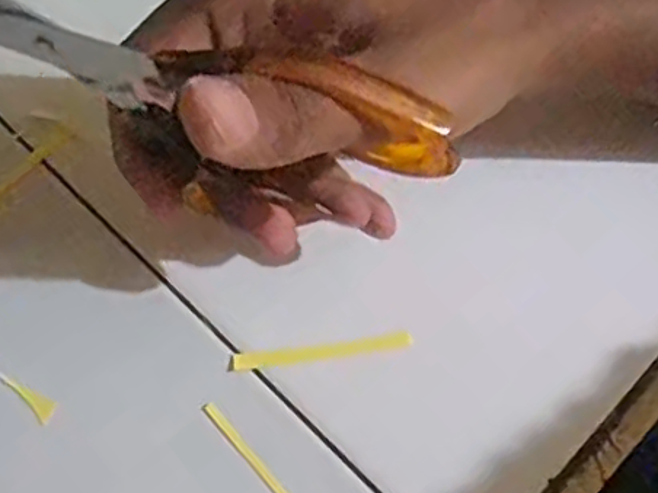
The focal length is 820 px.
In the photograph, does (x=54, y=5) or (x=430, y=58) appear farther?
(x=54, y=5)

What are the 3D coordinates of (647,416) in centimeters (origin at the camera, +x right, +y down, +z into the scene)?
(9.6, 5.2, 24.5)

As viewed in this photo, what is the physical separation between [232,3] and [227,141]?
69 millimetres

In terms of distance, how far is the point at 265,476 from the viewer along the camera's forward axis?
24.3 centimetres

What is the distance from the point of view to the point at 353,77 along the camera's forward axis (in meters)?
0.183

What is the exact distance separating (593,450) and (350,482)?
0.240 ft

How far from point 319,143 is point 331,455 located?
105 millimetres

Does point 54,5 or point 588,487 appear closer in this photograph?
point 588,487

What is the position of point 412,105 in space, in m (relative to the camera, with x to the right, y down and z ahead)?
(0.019, -0.033, 0.189)

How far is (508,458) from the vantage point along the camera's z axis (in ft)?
0.804

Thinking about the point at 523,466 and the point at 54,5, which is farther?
the point at 54,5

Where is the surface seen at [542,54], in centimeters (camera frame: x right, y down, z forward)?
(5.9, -5.3, 22.2)

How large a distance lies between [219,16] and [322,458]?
0.130 meters

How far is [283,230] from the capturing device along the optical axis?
24.2 centimetres

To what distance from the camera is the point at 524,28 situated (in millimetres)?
220

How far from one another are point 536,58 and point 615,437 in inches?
4.50

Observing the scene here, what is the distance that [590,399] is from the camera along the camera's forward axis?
253 mm

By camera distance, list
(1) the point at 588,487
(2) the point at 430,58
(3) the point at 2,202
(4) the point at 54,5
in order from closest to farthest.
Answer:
(2) the point at 430,58 < (1) the point at 588,487 < (3) the point at 2,202 < (4) the point at 54,5

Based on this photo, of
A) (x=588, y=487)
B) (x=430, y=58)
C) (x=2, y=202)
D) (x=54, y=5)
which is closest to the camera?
(x=430, y=58)

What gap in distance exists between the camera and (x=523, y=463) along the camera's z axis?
0.801ft

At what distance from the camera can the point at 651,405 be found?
0.247 m

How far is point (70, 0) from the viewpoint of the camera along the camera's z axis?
0.507 meters

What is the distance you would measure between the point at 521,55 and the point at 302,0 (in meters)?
0.061
